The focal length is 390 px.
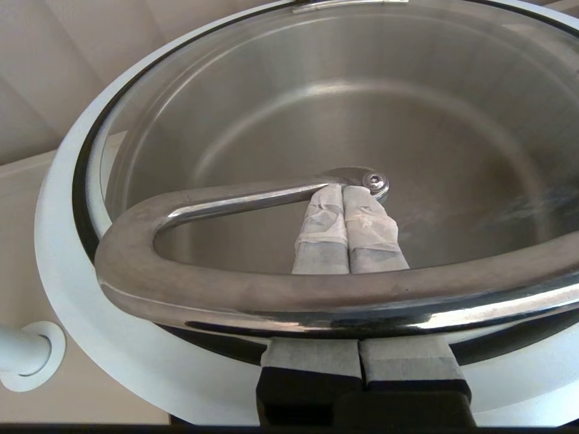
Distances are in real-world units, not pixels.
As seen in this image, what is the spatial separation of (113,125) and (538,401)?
22.9 centimetres

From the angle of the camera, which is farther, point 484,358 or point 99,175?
point 99,175

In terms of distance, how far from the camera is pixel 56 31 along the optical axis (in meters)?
0.357

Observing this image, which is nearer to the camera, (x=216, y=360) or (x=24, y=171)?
(x=216, y=360)

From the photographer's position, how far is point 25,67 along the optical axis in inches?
14.76

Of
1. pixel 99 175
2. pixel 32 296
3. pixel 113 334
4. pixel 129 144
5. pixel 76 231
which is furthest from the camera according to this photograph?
pixel 32 296

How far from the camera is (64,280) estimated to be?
6.15 inches

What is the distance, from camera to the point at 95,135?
8.35 inches

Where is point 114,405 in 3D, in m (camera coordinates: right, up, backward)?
(-0.135, -0.146, -0.305)

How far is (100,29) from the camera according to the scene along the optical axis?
36.5 cm

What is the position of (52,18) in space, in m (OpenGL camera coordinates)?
(-0.204, 0.171, -0.348)

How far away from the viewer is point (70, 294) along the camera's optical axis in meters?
0.152

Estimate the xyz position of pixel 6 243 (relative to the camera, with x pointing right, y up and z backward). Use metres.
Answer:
(-0.284, -0.027, -0.405)

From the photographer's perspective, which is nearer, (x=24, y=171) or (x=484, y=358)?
(x=484, y=358)

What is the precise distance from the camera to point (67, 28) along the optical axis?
0.357 m

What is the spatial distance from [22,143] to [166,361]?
1.356 feet

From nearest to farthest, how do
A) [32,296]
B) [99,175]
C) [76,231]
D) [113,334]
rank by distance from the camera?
1. [113,334]
2. [76,231]
3. [99,175]
4. [32,296]

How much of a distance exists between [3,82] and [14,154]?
0.091 m

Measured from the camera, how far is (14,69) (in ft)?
1.224

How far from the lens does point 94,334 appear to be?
140 mm

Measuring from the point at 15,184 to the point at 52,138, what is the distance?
61 mm

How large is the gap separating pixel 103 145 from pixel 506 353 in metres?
0.205
